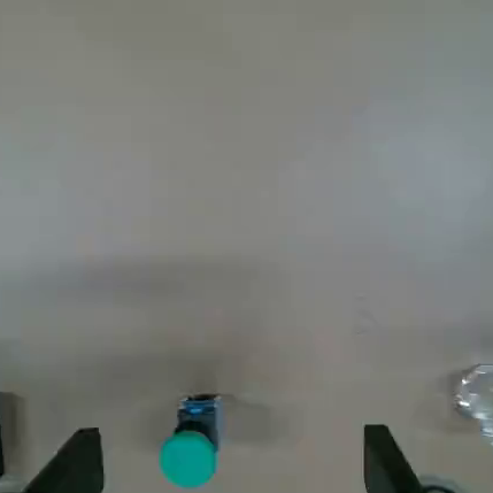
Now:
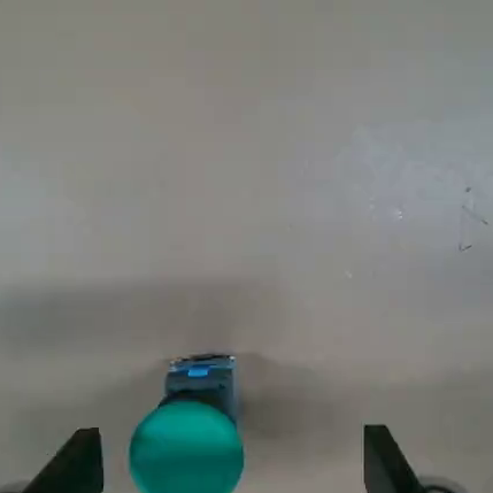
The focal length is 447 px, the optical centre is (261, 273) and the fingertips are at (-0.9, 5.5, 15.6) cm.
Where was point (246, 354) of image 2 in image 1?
[228, 394]
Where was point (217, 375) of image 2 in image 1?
[207, 412]
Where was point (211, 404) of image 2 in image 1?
[204, 432]
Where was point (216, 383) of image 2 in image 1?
[207, 417]
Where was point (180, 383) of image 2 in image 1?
[186, 416]
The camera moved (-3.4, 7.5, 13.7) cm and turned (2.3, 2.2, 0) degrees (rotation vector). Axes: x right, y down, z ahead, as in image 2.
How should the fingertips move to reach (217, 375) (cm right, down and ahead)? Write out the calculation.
In image 1: (207, 412)
Lens distortion: small
Without the rotation = (207, 412) rotated by (-2.3, -2.2, 0) degrees = (189, 433)
Shift in y = 433 - 375 = 58 px
Pixels from centre = 433 - 273 = 160 px
Depth = (focal length * move down - pixels from centre * move ahead) / shift = (447 * 7.5 - 160 * 13.7) / 58 = (3352.5 - 2192) / 58 = 1160.5 / 58 = 20.0 cm
Right of the camera = (x - centre x) * depth / focal length = (217 - 261) * 20.0 / 447 = -2.0 cm
Down from the camera = (y - centre y) * depth / focal length = (375 - 273) * 20.0 / 447 = 4.6 cm
From the fingertips = (right, down, depth) - fingertips = (-2.0, 4.6, 20.0) - (-0.9, 5.5, 15.6) = (-1.1, -0.9, 4.4) cm
Between the fingers? no
